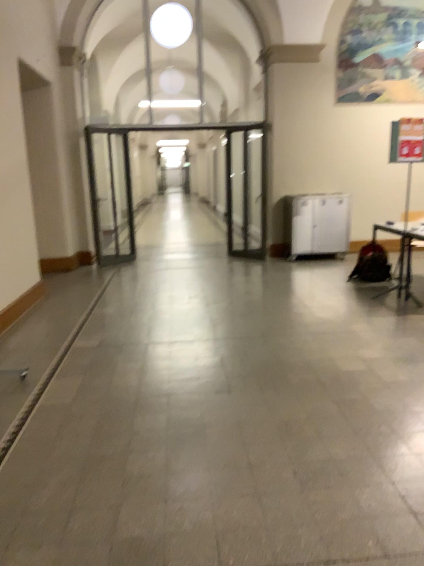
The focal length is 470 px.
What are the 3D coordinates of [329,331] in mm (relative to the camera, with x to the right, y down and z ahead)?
(1018, 473, 4086)

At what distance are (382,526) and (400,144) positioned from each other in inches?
152

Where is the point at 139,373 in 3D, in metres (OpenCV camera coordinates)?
(-0.51, 0.69, 3.36)

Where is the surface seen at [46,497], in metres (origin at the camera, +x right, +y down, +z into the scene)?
(-0.72, 0.97, 2.08)

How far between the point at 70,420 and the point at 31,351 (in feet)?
4.28

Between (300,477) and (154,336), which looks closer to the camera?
(300,477)

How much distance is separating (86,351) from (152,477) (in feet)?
5.93

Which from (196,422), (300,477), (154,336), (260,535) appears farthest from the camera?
(154,336)

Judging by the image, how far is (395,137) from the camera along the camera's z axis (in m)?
4.71

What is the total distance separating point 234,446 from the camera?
7.96ft

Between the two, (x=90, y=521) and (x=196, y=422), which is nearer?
(x=90, y=521)

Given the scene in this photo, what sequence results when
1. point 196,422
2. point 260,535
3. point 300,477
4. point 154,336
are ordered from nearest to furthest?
point 260,535
point 300,477
point 196,422
point 154,336

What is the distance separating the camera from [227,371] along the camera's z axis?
335cm

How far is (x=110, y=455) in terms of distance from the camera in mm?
2379

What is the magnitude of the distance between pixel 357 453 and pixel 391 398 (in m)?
0.68

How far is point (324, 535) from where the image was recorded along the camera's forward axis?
182 cm

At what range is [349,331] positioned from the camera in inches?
160

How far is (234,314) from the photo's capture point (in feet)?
15.4

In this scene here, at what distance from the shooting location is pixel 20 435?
2594mm

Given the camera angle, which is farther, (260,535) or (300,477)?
(300,477)

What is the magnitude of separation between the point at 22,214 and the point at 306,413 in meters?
3.48

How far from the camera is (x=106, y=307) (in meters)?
4.98

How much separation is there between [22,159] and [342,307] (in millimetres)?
3564
